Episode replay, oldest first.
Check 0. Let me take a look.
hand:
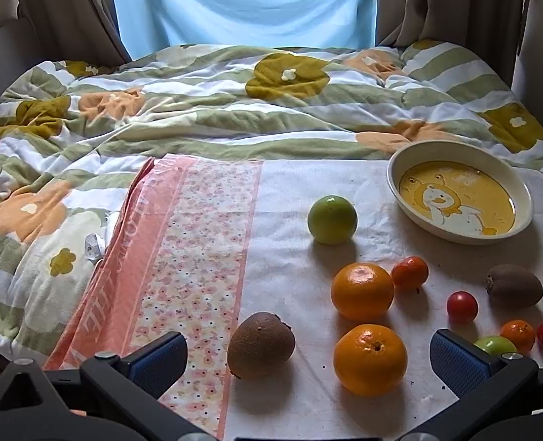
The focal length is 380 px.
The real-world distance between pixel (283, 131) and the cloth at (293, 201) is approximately 517 mm.
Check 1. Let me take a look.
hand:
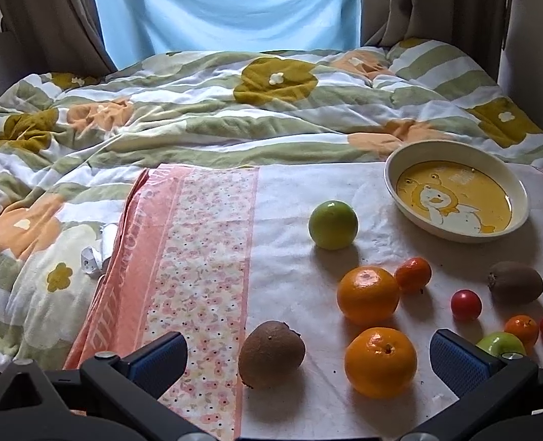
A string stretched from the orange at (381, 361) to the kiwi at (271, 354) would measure 90 mm.
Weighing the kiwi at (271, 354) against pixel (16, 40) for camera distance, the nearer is the kiwi at (271, 354).
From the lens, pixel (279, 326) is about 317 mm away.
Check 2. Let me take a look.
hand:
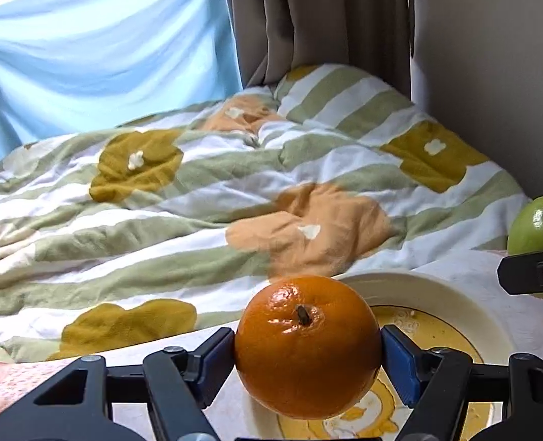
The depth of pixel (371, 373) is 124 mm.
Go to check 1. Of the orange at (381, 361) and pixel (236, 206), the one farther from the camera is pixel (236, 206).
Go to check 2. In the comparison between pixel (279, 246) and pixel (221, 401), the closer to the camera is pixel (221, 401).
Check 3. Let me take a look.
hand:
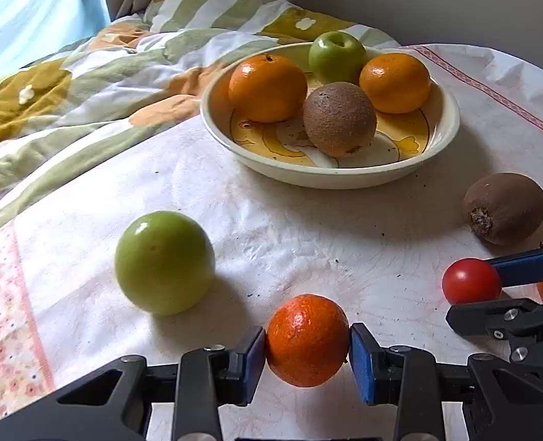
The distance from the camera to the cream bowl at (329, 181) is 224 mm.
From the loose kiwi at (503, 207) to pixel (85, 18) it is 1480 mm.
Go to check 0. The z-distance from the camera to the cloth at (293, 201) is 481 mm.
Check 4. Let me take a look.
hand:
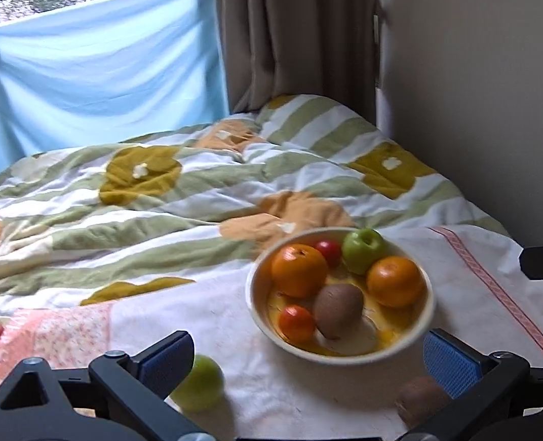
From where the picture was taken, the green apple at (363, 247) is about 411 mm away.
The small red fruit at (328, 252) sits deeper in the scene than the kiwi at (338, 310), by 95 mm.
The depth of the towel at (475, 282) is 415 mm.
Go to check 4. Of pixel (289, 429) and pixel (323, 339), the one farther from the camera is pixel (323, 339).
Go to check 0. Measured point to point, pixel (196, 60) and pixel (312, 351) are 1220 mm apart.
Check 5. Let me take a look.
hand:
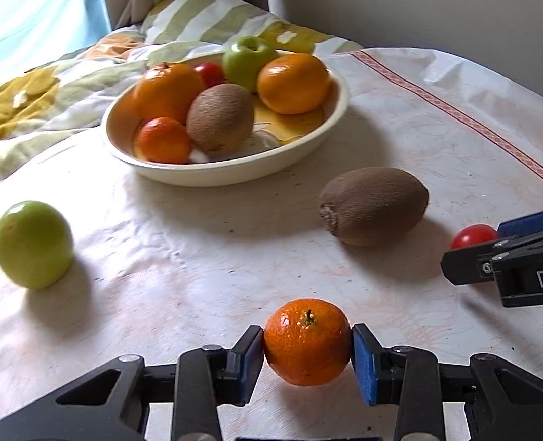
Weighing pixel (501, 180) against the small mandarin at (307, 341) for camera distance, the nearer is the small mandarin at (307, 341).
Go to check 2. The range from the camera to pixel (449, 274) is 329 mm.
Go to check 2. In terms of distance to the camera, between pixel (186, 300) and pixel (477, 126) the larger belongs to pixel (477, 126).
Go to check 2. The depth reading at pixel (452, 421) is 61 mm.
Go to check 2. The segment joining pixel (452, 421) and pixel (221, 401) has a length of 235 mm.
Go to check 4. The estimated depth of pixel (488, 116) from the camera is 929 mm.
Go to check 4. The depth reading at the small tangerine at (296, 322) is 346 mm.
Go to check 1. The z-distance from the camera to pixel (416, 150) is 508 mm.
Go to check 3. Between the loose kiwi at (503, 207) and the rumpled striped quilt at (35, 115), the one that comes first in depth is the loose kiwi.
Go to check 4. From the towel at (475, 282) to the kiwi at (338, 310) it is 200 mm.
